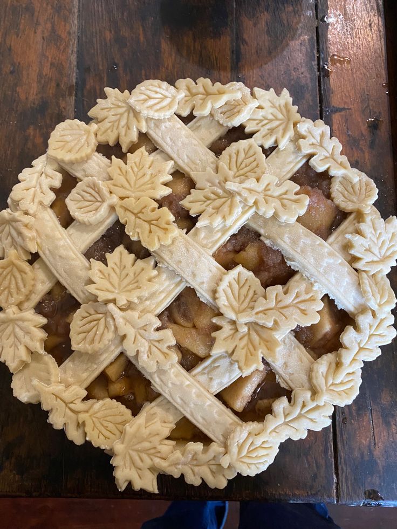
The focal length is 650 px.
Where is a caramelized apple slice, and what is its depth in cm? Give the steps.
Location: (243, 390)
Edges: (227, 404), (266, 368)
Size in pixels = √((266 - 227)² + (404 - 368)²) = 53 px
Actual size ≈ 3.5 cm
Depth = focal length · actual size / size in pixels = 650 · 3.5 / 53 = 42.9 cm
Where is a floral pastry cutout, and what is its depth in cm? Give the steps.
Location: (155, 99)
Edges: (129, 98), (181, 98)
Size in pixels = 181 - 129 = 52 px
Actual size ≈ 3.7 cm
Depth = focal length · actual size / size in pixels = 650 · 3.7 / 52 = 46.2 cm
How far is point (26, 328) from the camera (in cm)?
43.5
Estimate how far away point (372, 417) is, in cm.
51.9
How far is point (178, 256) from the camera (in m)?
0.425
